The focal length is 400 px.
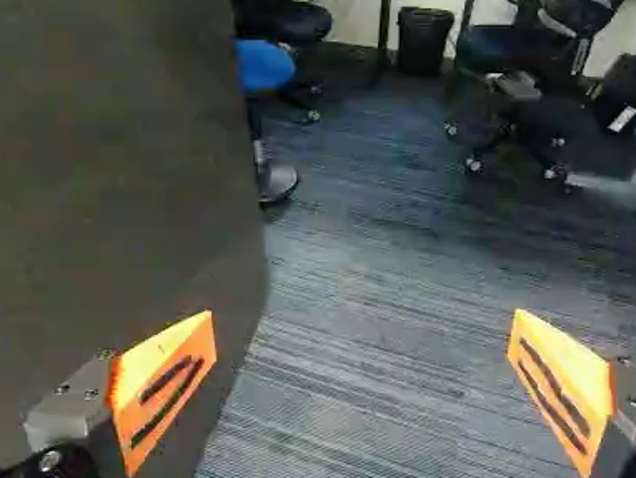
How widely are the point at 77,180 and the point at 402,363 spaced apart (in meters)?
0.926

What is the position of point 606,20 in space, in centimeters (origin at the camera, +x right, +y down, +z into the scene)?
(109.7, -83.1, 139.2)

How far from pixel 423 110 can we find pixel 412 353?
166.3 cm

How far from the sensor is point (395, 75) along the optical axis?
2.755 metres

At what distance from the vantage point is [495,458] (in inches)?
36.64

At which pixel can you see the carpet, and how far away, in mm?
(387, 397), 1056 mm

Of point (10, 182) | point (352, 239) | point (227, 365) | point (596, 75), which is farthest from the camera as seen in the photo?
point (596, 75)

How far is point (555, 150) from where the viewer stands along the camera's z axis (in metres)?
1.968

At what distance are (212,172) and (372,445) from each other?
739mm

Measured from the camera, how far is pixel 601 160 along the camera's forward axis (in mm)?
1909

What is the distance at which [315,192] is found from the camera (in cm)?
173.6

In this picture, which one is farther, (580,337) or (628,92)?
(628,92)

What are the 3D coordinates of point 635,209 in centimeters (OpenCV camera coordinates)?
(137.6, -13.0, 160.0)

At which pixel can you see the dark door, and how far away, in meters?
[5,182], 0.396 meters

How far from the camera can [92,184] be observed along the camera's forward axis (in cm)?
50.2

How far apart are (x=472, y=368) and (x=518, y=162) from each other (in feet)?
4.035

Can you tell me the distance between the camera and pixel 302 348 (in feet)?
3.839

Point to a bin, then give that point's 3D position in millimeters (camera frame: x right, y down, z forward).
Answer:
(425, 39), at (723, -1347, 2594)

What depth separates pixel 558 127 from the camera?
7.084 feet
